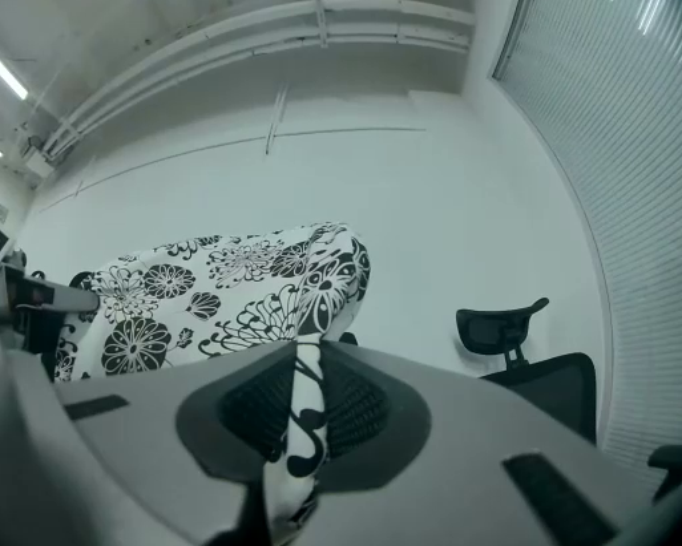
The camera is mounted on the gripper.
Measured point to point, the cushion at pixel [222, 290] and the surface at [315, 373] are 15.7cm apart.
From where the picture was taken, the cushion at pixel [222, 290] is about 20.0cm away.
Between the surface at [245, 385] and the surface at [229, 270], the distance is 19.0cm.
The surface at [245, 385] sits 6.7cm from the camera.
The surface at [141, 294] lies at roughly 18.0cm from the camera.
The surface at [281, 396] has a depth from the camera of 8.8cm.
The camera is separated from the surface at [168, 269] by 21.3cm.
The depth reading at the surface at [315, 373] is 10.1cm.
